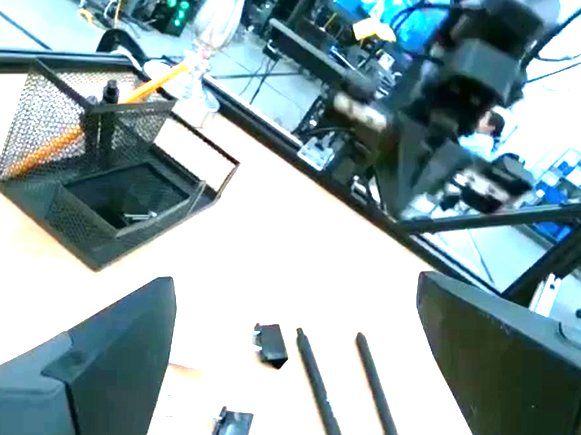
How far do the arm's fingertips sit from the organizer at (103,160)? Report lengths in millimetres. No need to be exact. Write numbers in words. two hundred fifty-two millimetres
